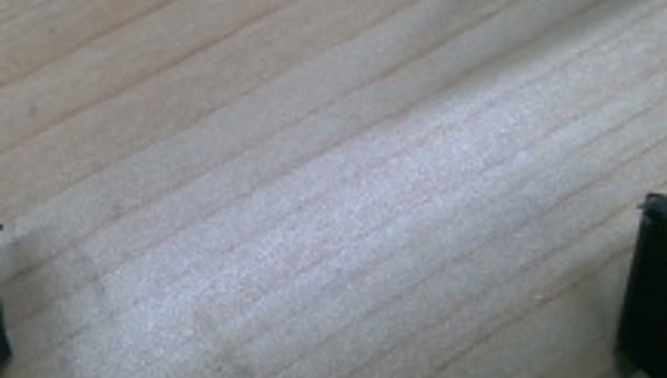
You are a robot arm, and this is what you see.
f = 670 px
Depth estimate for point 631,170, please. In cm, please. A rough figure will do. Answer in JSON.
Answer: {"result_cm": 12}
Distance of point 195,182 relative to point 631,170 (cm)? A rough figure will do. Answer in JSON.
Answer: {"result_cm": 7}
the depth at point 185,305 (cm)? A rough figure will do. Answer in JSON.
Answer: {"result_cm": 10}
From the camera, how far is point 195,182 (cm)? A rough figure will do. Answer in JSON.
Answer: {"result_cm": 11}
